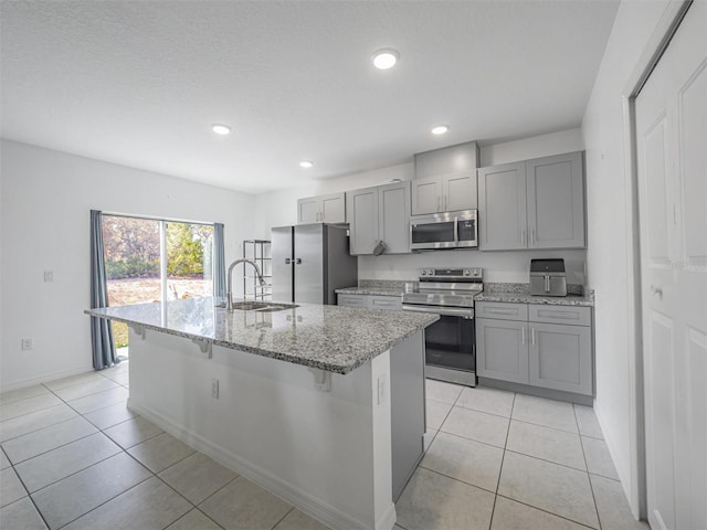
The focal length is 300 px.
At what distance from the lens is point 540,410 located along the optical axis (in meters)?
2.44

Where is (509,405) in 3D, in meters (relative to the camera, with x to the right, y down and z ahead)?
(1.32, 1.19, 2.53)

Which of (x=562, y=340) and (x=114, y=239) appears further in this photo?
(x=114, y=239)

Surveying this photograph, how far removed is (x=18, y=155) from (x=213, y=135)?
2055 millimetres

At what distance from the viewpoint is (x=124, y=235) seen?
402cm

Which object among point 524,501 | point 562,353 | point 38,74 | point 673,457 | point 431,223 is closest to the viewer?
point 673,457

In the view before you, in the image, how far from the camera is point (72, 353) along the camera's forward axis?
3.45 m

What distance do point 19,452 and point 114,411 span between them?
0.57 meters

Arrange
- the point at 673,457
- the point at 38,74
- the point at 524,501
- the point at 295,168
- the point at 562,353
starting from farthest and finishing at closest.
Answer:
1. the point at 295,168
2. the point at 562,353
3. the point at 38,74
4. the point at 524,501
5. the point at 673,457

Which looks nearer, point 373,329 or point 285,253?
point 373,329

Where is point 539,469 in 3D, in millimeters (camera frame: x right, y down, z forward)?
(1081, 1191, 1735)

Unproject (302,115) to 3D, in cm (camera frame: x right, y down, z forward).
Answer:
(-46, -133, 266)

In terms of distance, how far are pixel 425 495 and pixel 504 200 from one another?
8.62ft

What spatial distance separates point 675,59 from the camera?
3.37 ft

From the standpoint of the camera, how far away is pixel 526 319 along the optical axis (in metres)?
2.67

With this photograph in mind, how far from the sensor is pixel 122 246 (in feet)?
13.1

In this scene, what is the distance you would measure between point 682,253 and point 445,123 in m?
2.26

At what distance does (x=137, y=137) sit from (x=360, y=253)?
8.95ft

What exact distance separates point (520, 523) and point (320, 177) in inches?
168

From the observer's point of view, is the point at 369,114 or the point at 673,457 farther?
the point at 369,114

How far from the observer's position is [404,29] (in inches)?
66.3

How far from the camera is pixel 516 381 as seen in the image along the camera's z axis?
273 cm

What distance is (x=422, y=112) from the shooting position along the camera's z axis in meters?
2.62
